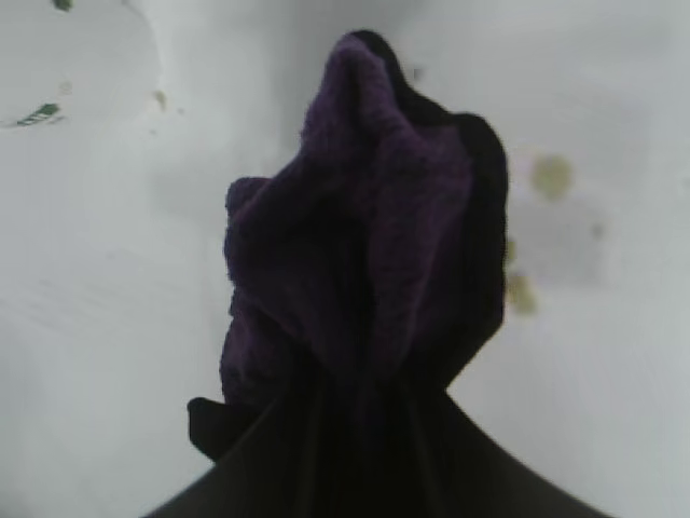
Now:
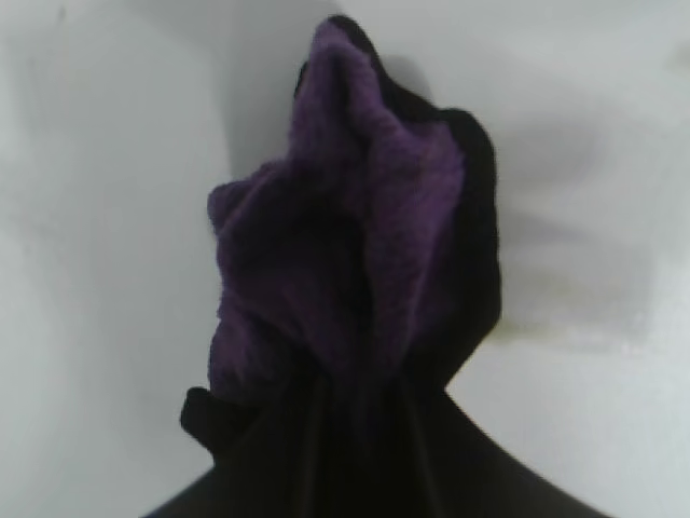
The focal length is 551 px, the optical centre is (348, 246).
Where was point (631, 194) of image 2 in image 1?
[529, 232]
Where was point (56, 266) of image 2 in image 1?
[172, 302]
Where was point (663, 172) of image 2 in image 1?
[547, 216]
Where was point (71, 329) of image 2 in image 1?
[180, 346]
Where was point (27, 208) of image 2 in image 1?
[156, 264]
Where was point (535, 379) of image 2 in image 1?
[484, 365]
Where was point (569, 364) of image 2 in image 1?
[506, 352]
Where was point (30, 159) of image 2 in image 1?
[159, 231]
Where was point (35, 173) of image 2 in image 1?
[161, 240]
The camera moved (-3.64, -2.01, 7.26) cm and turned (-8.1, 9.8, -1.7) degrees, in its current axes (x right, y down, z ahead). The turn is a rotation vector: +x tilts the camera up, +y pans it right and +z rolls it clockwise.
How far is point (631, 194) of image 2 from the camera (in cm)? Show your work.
Match in image 1: (529, 232)
Lens distortion: small
With the camera's turn undone = (529, 232) rotated by (8.1, -9.8, 1.7) degrees = (432, 159)
Disparity in x = 432 - 631 = -199 px
Pixels from centre = 432 - 348 = 84 px
Depth = (focal length * move right - pixels from centre * move ahead) / disparity = (551 * (-3.64) - 84 * 7.26) / (-199) = (-2005.64 - 609.84) / (-199) = -2615.48 / (-199) = 13.1 cm
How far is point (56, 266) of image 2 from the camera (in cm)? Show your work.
Match in image 1: (172, 302)
Lens distortion: small
With the camera's turn undone = (172, 302) rotated by (8.1, -9.8, 1.7) degrees = (61, 218)
Disparity in y = 218 - 266 = -48 px
Pixels from centre = 218 - 246 = -28 px
Depth = (focal length * move down - pixels from centre * move ahead) / disparity = (551 * (-2.01) - (-28) * 7.26) / (-48) = (-1107.51 - (-203.28)) / (-48) = -904.23 / (-48) = 18.8 cm
